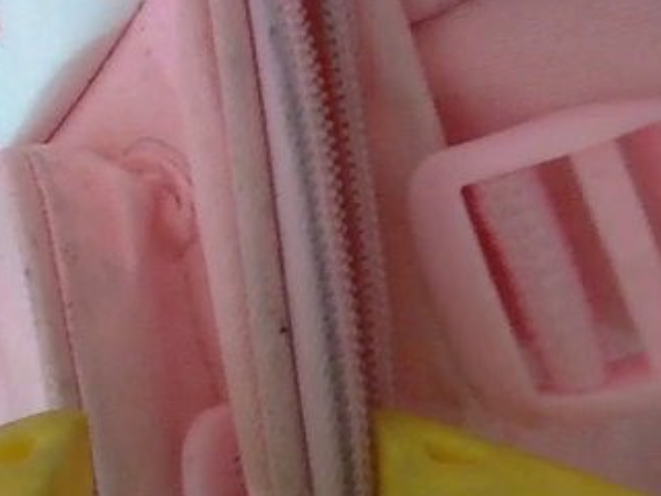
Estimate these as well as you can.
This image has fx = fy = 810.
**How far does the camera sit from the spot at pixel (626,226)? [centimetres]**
approximately 8.9 centimetres

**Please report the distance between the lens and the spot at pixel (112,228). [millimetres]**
approximately 118 millimetres

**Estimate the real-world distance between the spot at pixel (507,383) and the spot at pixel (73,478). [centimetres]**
approximately 5.0 centimetres

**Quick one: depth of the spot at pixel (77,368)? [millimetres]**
approximately 112 millimetres

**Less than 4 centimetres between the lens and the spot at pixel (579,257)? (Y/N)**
N

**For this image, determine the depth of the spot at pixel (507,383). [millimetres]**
approximately 100 millimetres

